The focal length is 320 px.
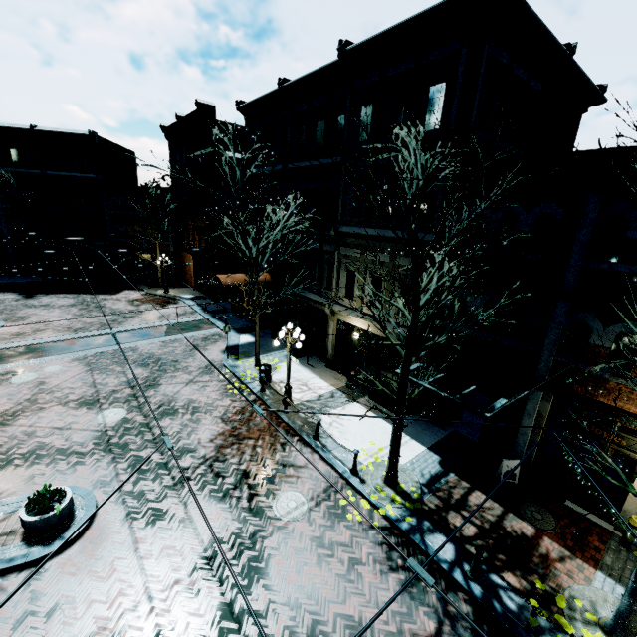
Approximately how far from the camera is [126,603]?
670 cm

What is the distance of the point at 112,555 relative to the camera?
7.59m

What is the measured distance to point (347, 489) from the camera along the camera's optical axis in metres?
9.87

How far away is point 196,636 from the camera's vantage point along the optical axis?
246 inches

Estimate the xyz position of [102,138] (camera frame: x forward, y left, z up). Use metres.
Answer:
(33.00, 22.43, 18.61)

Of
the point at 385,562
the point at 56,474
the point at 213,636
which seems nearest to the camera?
the point at 213,636

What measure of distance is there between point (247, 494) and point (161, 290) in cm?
2687

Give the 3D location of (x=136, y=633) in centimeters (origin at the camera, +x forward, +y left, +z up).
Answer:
(624, 356, -617)

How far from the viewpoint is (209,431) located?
12.0 m

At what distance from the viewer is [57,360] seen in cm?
1661

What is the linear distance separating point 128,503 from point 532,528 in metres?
11.3

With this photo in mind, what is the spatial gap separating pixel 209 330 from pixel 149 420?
10.1 metres

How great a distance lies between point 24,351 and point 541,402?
24115 millimetres

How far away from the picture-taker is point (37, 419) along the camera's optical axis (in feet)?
39.7

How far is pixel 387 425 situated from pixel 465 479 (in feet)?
10.8

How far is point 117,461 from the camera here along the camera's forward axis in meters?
10.4

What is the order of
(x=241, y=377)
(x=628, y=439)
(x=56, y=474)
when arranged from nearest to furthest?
(x=628, y=439), (x=56, y=474), (x=241, y=377)

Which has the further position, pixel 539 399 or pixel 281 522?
pixel 539 399

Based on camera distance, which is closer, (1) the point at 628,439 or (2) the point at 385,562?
(2) the point at 385,562

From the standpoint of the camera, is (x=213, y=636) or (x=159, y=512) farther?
(x=159, y=512)

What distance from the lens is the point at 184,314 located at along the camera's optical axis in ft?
82.5

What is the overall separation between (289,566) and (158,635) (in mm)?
2795

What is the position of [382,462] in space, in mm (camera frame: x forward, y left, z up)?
(10820, -2181, -4886)
